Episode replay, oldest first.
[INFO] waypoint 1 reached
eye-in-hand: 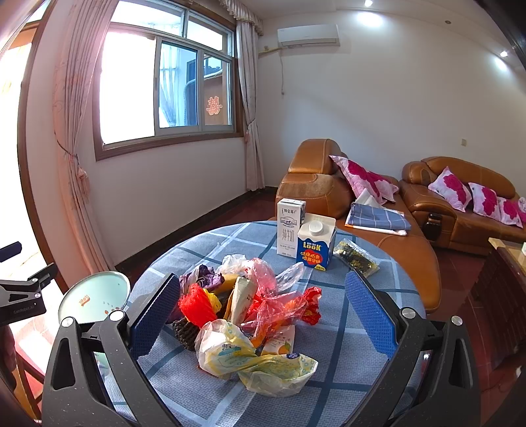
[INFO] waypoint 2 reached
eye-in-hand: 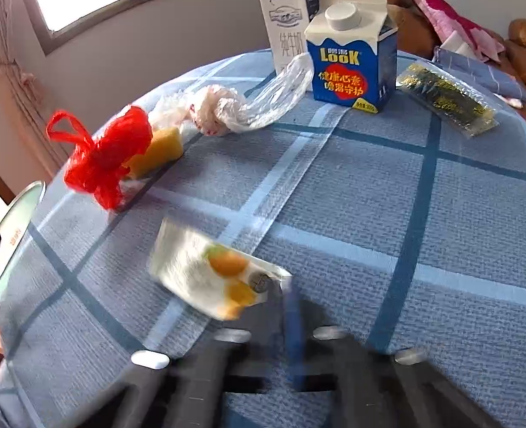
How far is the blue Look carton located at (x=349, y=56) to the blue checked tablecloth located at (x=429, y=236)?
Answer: 17.1 centimeters
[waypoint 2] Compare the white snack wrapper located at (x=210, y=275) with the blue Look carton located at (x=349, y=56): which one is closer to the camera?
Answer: The white snack wrapper
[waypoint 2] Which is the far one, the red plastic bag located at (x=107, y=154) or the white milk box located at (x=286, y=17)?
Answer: The white milk box
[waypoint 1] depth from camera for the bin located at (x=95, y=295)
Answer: 38.5 centimeters
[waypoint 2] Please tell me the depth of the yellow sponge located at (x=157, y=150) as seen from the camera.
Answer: 22.4 centimeters
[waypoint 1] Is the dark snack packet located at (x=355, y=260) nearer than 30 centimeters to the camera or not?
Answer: No
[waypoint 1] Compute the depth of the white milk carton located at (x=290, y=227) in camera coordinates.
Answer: 45.2 centimeters
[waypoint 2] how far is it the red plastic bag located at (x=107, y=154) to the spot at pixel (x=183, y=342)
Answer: 15.8 centimeters
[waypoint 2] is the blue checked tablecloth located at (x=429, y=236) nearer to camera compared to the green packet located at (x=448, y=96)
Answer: Yes
